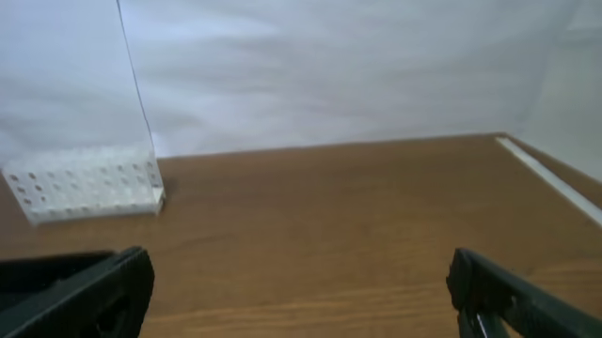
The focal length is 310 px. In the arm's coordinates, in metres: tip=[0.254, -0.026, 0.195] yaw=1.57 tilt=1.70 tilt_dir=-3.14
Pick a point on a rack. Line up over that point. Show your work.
Rack: pixel (89, 183)
Spot straight below the gripper: below the picture
Error right in the picture ~ -0.324 m
Error up in the picture ~ 0.278 m
Picture right, in the arm's axes = (cos(yaw), sin(yaw)) = (cos(1.57), sin(1.57)) = (0.001, 1.000)
Picture up, in the arm's axes = (-sin(yaw), cos(yaw)) = (-1.000, 0.001)
Move = error right * picture right + error up * picture up = -0.324 * (0.001, 1.000) + 0.278 * (-1.000, 0.001) = (-0.278, -0.324) m
New position = tip + move = (0.254, -0.026) + (-0.278, -0.324) = (-0.024, -0.350) m
Length of the move = sqrt((-0.278)**2 + (-0.324)**2) = 0.427 m
Lined up to begin with (within 0.02 m)? 0.427 >= 0.02, so no
